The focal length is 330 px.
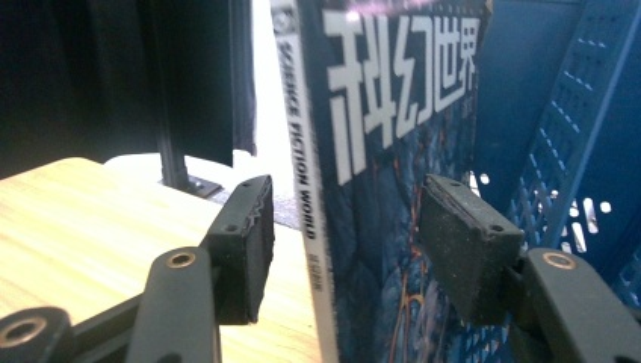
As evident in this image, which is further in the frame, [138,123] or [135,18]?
[138,123]

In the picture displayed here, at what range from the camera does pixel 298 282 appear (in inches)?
13.04

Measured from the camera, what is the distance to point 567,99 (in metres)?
0.181

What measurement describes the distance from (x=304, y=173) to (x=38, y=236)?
430 millimetres

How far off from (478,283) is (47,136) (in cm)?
144.9

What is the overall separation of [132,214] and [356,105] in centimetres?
40.6

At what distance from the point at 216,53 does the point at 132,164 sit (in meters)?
0.688

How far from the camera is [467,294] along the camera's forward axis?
0.254ft

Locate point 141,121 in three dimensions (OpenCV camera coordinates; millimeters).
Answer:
(-780, -259, 1430)

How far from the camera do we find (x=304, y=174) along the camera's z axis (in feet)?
0.216

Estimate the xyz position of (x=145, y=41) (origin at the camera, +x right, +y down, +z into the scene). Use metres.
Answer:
(-0.694, -0.557, 1.302)

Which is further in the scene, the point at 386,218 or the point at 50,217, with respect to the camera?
the point at 50,217

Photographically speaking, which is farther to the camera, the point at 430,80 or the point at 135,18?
the point at 135,18

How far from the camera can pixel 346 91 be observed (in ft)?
0.276

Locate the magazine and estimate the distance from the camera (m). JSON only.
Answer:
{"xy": [393, 152], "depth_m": 0.107}

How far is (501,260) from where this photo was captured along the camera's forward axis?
0.234 ft

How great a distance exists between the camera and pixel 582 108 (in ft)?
0.515

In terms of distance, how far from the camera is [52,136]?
114.4cm
